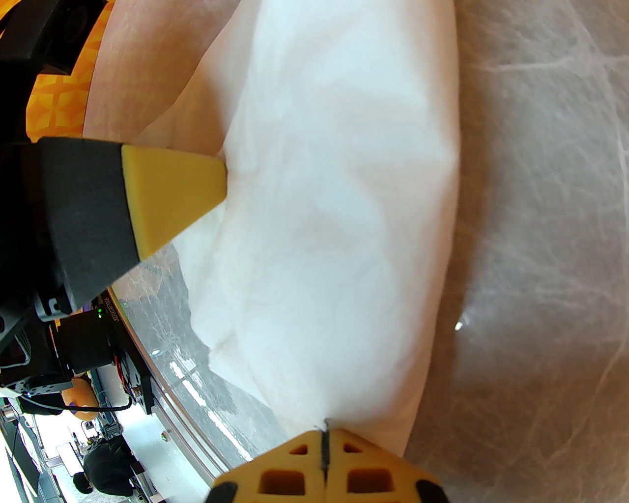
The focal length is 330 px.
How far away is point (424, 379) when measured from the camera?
75 millimetres

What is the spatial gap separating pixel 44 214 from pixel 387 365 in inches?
4.21

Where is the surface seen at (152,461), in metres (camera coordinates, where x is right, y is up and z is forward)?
(-0.258, -0.292, 0.391)

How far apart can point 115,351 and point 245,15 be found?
31.6cm

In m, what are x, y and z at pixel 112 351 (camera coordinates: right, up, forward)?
(-0.213, -0.083, 0.280)

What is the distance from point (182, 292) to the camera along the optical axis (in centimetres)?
15.5

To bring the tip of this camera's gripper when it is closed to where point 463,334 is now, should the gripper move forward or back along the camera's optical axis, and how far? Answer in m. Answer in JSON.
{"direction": "back", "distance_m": 0.023}

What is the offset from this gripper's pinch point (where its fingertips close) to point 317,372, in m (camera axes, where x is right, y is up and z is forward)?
(-0.003, 0.019, 0.003)

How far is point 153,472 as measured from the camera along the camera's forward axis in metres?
0.452

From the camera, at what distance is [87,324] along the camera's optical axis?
0.267 m

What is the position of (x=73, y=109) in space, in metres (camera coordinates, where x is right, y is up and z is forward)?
(-0.407, 0.268, 0.367)

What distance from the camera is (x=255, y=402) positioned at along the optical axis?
5.12 inches

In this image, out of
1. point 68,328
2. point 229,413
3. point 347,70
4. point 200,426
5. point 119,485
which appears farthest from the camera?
point 119,485

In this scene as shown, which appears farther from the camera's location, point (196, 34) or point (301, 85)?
point (196, 34)

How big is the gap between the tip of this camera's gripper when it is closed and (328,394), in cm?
1.3

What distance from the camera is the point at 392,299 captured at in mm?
71

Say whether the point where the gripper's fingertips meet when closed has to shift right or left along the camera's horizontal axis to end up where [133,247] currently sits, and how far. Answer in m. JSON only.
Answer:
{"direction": "left", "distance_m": 0.060}

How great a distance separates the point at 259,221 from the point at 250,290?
0.079ft

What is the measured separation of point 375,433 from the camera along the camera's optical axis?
82mm

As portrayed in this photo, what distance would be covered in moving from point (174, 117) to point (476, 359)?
0.519 ft

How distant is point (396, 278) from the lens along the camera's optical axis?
0.069 m

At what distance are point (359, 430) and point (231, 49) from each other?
5.41 inches

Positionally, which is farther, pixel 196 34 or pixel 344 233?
pixel 196 34

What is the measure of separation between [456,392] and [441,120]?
0.197ft

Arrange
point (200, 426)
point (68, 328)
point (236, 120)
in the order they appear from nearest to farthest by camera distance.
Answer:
point (236, 120) → point (200, 426) → point (68, 328)

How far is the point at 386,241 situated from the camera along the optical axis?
0.225 ft

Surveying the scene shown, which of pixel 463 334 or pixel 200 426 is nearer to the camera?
pixel 463 334
